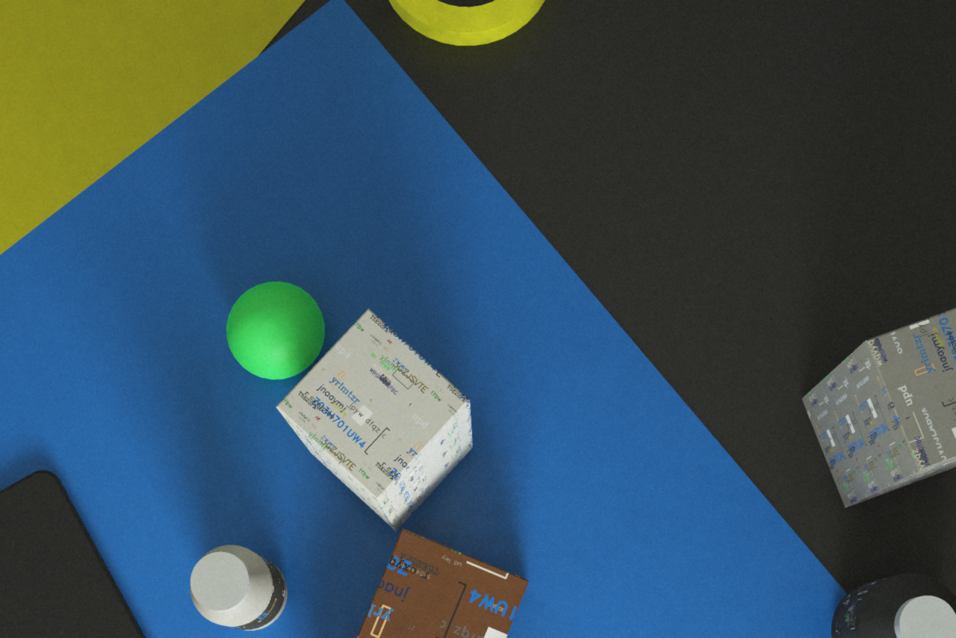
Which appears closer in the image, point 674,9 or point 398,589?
point 398,589

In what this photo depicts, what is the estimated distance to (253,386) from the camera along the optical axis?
113.0cm

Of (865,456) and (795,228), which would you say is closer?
(865,456)

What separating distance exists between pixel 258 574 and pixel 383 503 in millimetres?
93

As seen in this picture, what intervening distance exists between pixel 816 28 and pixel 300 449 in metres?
0.405

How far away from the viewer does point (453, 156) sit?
45.49 inches

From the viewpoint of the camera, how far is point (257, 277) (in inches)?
44.96

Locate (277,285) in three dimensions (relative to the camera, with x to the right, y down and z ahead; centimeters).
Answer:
(-11.5, -1.9, 109.6)

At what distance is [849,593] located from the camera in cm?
109.5

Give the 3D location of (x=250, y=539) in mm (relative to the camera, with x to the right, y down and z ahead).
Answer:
(-132, 128, 1113)

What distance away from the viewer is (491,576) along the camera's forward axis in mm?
1051

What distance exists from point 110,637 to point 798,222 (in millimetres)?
472

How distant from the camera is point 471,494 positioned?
43.98 inches

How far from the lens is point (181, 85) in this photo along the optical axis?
183.1 centimetres

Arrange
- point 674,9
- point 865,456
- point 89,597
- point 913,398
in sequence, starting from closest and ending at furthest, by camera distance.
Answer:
1. point 913,398
2. point 865,456
3. point 89,597
4. point 674,9

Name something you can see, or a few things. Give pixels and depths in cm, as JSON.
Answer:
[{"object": "box", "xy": [381, 419], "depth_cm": 93.2}]

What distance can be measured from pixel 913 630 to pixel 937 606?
0.059 ft

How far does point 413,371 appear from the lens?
936 mm
